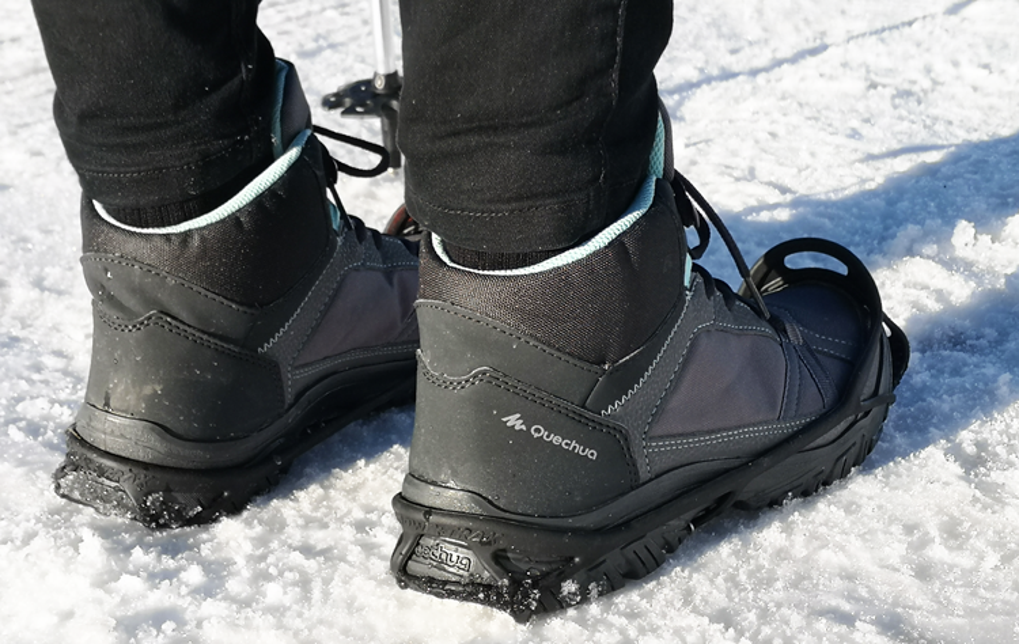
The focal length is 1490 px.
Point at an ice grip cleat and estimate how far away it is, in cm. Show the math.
Position in the image: (628, 404)
Edge pixels: (396, 502), (877, 302)
Size in pixels = sqrt((877 - 396)^2 + (502 - 302)^2) = 521 px
Physical size ≈ 22.4 cm
Distance from the camera = focal length * physical size / size in pixels = 1490 * 22.4 / 521 = 64.1 cm
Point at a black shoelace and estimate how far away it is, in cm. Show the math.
Position in the image: (705, 233)
Edge pixels: (673, 170), (771, 317)
Size in pixels = sqrt((771 - 673)^2 + (317 - 170)^2) = 177 px
Physical size ≈ 8.1 cm
Distance from the camera = focal length * physical size / size in pixels = 1490 * 8.1 / 177 = 68.2 cm
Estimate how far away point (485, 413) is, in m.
0.62
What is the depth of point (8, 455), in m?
0.76
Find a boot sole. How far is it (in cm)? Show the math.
Position in the image: (651, 525)
Edge pixels: (402, 586), (908, 349)
Size in pixels = sqrt((908 - 402)^2 + (586 - 349)^2) = 559 px
Physical size ≈ 24.5 cm
Distance from the camera = focal length * physical size / size in pixels = 1490 * 24.5 / 559 = 65.3 cm
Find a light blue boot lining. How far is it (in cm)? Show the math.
Position in the image: (598, 238)
Edge pixels: (457, 268), (663, 173)
Size in pixels = sqrt((663 - 457)^2 + (268 - 173)^2) = 227 px
Physical size ≈ 9.4 cm
Distance from the camera = focal length * physical size / size in pixels = 1490 * 9.4 / 227 = 61.7 cm
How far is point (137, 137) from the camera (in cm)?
64.7
